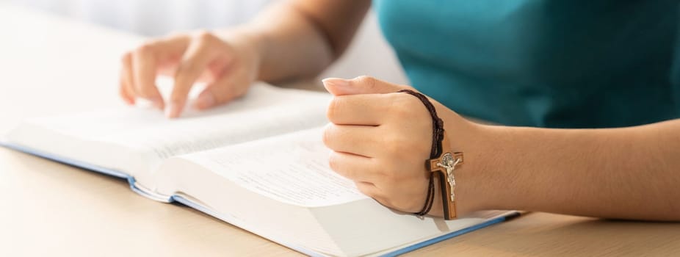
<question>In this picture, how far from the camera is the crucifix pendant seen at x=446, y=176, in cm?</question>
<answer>approx. 79.4 centimeters</answer>
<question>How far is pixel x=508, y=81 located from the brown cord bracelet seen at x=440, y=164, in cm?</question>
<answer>approx. 36.9 centimeters</answer>
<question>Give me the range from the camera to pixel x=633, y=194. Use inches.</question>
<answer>approx. 32.7 inches</answer>
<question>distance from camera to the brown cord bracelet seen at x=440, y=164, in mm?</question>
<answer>approx. 790 millimeters</answer>
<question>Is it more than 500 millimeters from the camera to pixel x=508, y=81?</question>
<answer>yes</answer>
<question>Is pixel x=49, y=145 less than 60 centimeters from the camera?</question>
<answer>no</answer>
